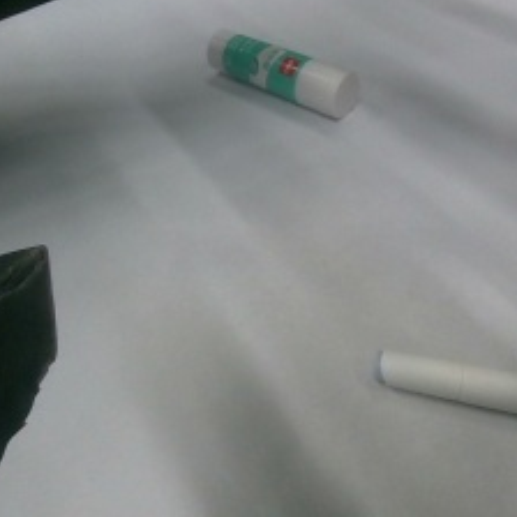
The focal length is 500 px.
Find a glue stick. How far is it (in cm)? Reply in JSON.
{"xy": [266, 65], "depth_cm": 28.0}
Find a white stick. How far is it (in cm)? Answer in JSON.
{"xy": [511, 393], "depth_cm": 15.8}
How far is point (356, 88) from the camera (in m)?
0.269
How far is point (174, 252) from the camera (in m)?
0.232
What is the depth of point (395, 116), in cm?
26.8
